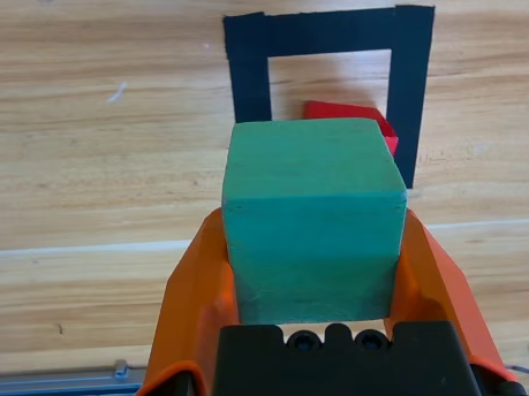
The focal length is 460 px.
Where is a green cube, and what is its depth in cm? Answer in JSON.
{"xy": [314, 214], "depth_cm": 10.3}
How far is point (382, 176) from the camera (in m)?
0.105
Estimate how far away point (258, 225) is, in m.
0.105
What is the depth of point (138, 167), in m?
0.256
